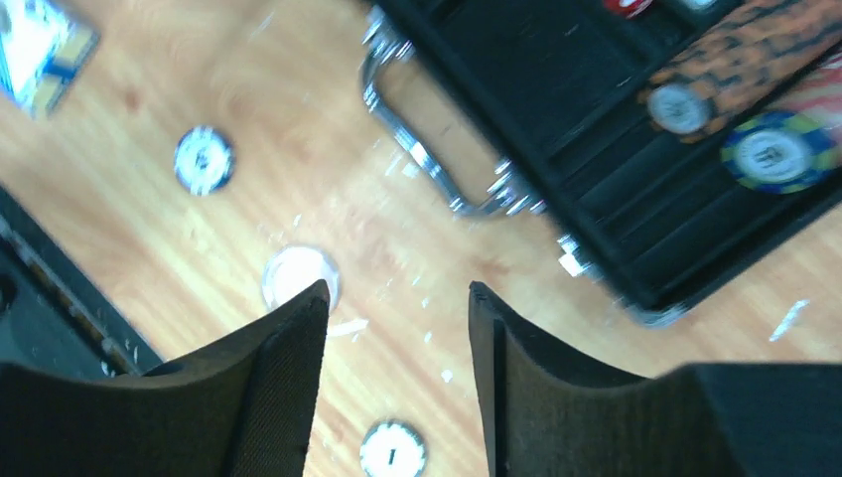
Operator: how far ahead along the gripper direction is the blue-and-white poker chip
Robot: Approx. 136 mm.
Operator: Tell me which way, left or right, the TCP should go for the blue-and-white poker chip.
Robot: Left, no doubt.
